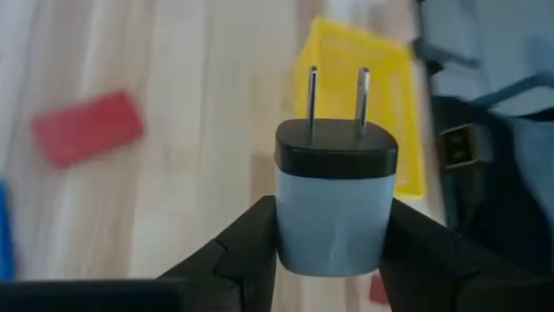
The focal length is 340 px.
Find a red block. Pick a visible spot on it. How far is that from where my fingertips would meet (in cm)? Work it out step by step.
Where the fingertips would meet: at (328, 210), depth ≈ 11.0 cm
Red block: at (80, 131), depth ≈ 22.5 cm
Ahead = object depth - fingertip depth = 22.5 - 11.0 = 11.5 cm
Right of the fingertips ≈ -15.4 cm
Down from the fingertips ≈ -3.2 cm
Total distance = √(ahead² + right² + down²) = √(11.5² + (-15.4)² + (-3.2)²) = 19.5 cm
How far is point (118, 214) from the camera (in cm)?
23.8
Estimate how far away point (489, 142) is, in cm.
37.1
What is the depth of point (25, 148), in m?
0.22
